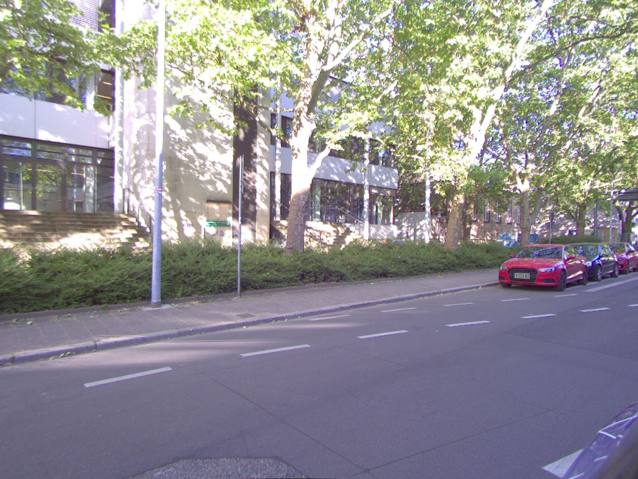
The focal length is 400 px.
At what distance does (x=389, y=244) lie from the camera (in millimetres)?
16340

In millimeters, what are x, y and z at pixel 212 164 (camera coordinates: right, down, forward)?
(-4814, -3266, 17537)

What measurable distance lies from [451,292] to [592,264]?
7492mm

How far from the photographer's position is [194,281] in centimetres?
881

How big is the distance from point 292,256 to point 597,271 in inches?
480

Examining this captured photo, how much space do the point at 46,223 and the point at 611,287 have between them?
18.7 metres

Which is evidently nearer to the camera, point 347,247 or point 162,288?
point 162,288

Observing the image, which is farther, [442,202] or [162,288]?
[442,202]

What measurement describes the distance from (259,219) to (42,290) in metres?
13.0

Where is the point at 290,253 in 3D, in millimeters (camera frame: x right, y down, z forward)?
(-791, 379, 11015)

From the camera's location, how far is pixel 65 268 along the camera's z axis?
293 inches

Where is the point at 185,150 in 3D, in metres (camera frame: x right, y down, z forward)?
(-5.75, -3.67, 16.65)

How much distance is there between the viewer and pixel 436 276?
14.8 metres

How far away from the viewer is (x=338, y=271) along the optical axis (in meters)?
11.8

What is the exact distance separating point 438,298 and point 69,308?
27.6ft

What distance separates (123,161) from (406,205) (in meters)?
38.6

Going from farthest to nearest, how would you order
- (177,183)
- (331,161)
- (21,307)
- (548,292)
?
1. (331,161)
2. (177,183)
3. (548,292)
4. (21,307)

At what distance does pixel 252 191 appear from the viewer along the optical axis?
62.6 ft

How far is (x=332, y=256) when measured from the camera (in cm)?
1368

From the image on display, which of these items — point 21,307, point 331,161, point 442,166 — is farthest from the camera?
point 331,161

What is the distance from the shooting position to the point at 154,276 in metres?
7.78

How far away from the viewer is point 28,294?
6.58m

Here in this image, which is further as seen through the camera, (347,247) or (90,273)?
(347,247)
